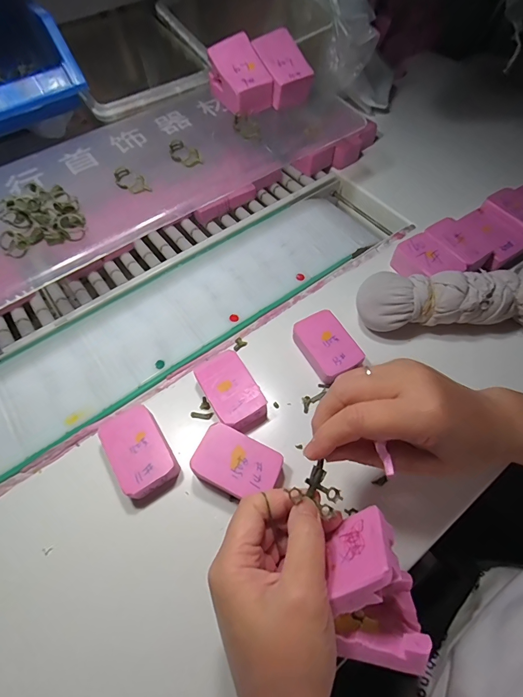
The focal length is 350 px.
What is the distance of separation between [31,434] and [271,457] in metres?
0.224

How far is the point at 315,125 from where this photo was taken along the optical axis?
0.461m

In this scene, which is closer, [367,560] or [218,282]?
[367,560]

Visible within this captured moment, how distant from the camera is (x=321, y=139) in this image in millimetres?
470

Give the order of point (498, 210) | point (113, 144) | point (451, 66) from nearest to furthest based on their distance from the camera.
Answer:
point (113, 144) < point (498, 210) < point (451, 66)

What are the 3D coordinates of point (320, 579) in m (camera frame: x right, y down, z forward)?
(0.030, 0.119, 0.183)

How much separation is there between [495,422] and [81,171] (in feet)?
1.447

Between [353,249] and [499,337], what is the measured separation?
192mm

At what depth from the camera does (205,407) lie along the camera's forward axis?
1.139 ft

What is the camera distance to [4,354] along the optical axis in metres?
0.386

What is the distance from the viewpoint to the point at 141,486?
293 millimetres

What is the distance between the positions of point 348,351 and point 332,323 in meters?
0.036

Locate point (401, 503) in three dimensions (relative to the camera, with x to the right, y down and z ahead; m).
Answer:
(0.118, 0.131, 0.299)

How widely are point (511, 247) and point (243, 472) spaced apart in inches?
15.87

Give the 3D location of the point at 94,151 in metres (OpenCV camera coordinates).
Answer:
(-0.184, -0.218, 0.392)

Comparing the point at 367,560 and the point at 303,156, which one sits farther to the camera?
the point at 303,156

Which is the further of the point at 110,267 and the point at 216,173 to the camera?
the point at 110,267

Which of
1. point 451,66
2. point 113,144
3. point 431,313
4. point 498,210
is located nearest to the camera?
point 431,313

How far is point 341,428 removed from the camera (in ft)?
0.685

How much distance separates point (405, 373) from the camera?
22.1 cm

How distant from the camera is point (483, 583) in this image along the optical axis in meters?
0.297

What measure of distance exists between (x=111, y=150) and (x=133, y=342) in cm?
21.6

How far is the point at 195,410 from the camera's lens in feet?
1.136
